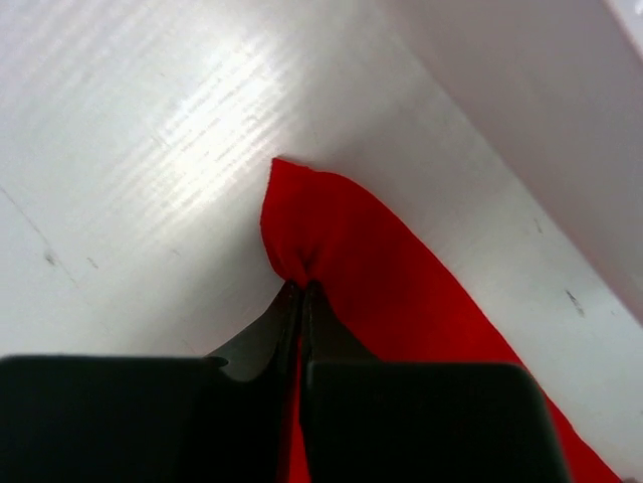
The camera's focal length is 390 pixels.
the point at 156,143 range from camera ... 13 cm.
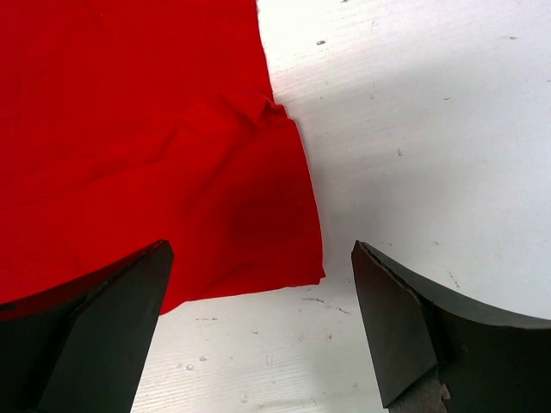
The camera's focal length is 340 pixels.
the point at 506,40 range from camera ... 17 cm.
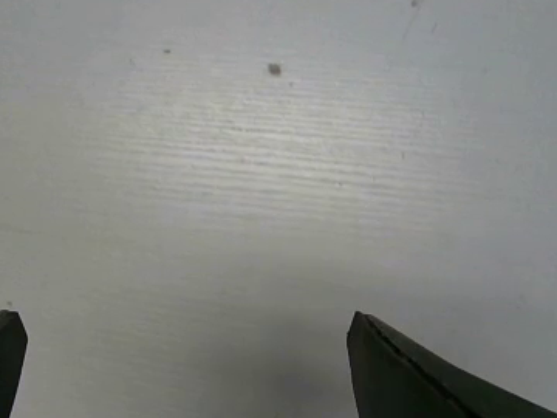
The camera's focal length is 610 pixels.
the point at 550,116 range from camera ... 30 cm.
